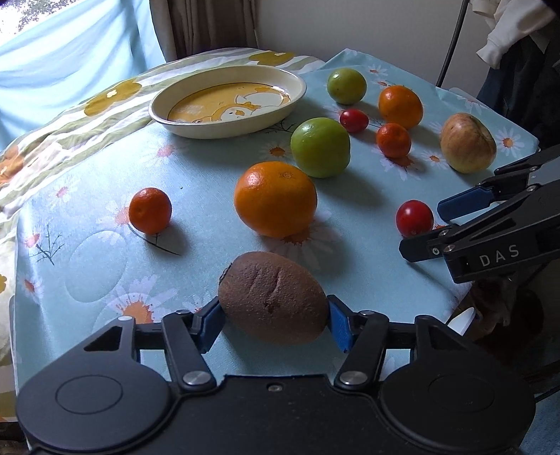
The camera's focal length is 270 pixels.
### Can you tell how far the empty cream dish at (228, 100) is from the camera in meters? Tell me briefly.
Somewhere near 0.331 m.

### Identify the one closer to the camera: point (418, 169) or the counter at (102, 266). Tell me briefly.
That would be the counter at (102, 266).

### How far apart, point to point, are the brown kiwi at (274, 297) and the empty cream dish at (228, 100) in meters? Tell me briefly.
About 0.300 m apart.

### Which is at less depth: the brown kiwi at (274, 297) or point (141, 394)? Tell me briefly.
Point (141, 394) is closer to the camera.

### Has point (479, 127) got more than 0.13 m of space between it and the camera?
yes

